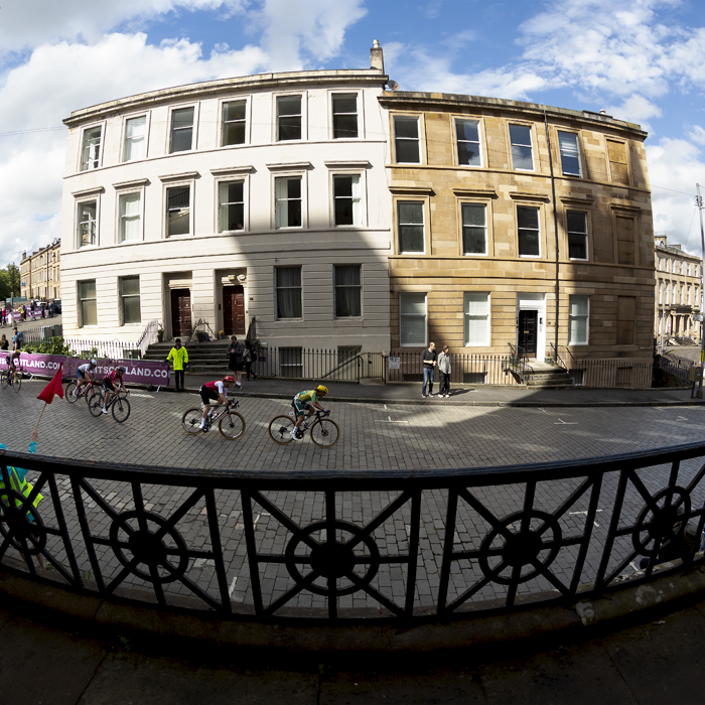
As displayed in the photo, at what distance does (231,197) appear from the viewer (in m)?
21.0

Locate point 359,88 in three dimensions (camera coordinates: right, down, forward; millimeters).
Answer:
(314, -12671, 20344)

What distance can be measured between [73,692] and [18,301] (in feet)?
237

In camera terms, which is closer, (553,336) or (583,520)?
(583,520)

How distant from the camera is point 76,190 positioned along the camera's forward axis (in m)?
23.3

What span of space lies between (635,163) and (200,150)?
77.0 ft

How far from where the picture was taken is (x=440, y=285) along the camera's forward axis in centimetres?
2047

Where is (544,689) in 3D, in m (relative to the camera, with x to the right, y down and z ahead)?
(0.95, 1.66, 2.10)

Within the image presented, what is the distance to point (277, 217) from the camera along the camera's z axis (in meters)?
20.5

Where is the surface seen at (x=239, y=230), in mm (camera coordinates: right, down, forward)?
(-5572, -6018, 20875)

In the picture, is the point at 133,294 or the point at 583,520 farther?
the point at 133,294

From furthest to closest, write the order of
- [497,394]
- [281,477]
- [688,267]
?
1. [688,267]
2. [497,394]
3. [281,477]

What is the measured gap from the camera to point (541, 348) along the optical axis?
21.8m

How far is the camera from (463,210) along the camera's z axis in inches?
820

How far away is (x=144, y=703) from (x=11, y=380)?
17.9 meters

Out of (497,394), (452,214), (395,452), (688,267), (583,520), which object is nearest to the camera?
(583,520)

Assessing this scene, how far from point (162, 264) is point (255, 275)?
501cm

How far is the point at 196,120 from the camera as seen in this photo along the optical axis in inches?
828

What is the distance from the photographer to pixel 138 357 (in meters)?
20.2

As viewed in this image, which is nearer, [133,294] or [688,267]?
[133,294]

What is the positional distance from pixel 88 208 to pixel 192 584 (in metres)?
26.8

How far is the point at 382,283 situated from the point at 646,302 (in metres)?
15.4

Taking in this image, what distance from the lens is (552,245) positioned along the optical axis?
2164cm
